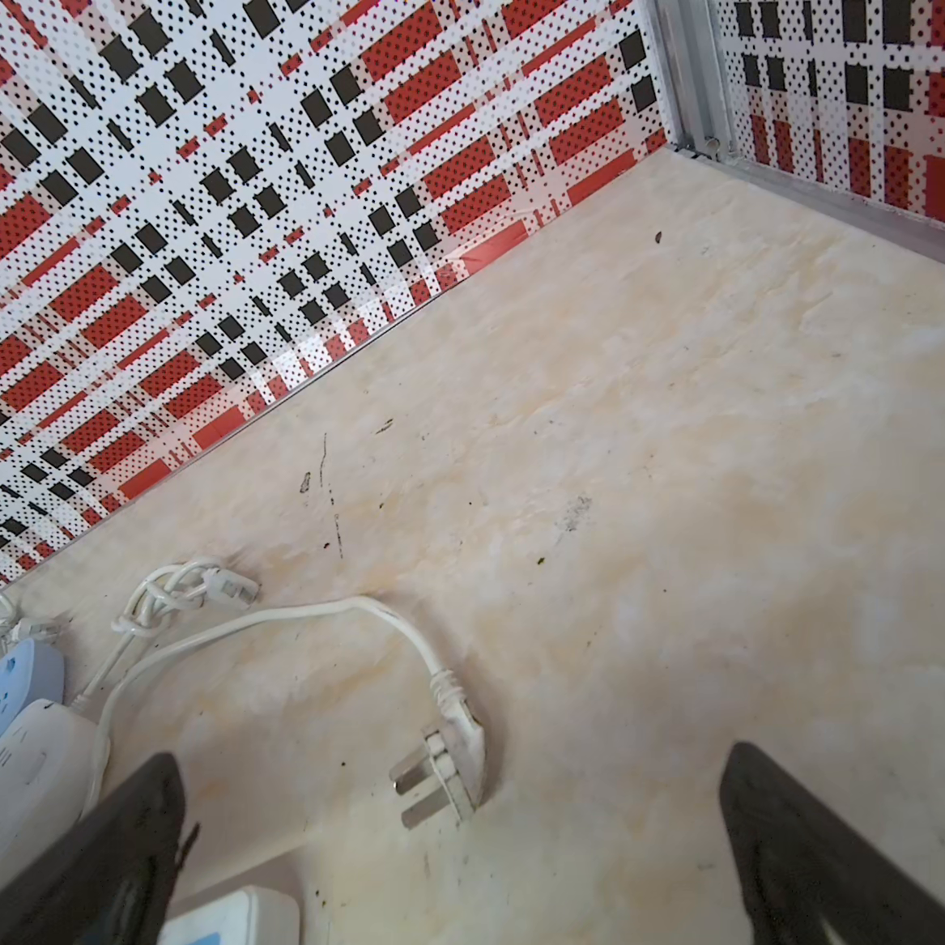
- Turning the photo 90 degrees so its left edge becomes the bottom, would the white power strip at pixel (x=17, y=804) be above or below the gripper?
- below
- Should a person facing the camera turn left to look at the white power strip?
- no
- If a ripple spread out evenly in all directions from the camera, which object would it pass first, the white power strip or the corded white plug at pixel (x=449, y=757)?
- the corded white plug
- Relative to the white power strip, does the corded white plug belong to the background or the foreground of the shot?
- the foreground
